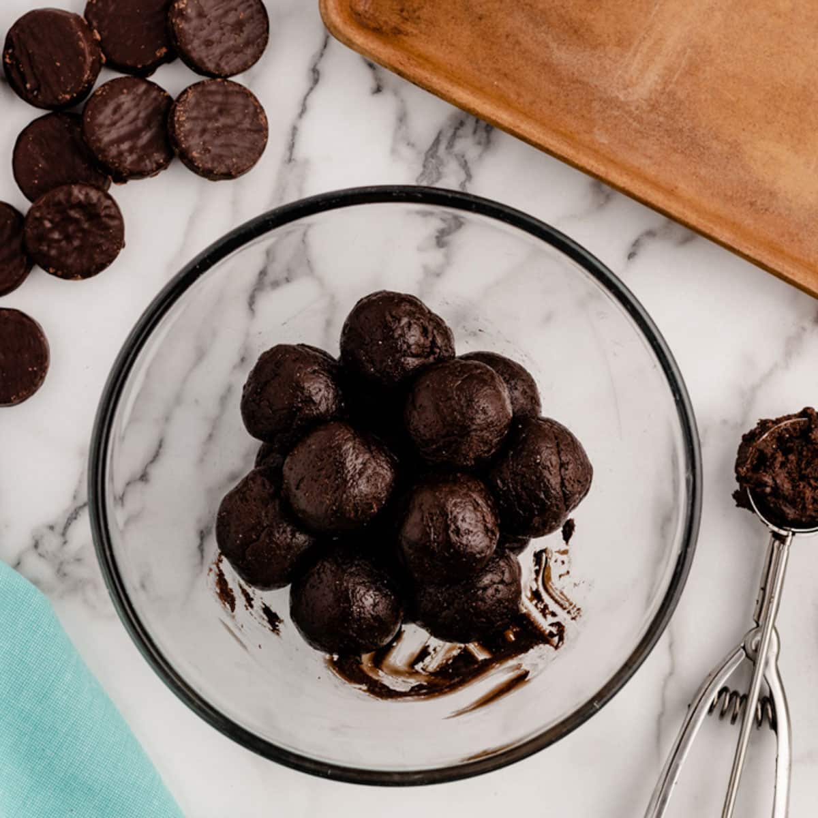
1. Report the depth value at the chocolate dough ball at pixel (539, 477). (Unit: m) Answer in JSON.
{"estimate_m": 0.503}
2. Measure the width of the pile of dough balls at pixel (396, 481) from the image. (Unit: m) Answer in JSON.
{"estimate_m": 0.124}
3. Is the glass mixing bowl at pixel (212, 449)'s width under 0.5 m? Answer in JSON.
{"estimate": true}
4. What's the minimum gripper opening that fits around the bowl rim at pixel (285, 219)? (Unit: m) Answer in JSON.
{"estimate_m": 0.237}
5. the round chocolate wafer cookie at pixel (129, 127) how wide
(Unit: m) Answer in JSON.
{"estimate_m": 0.043}
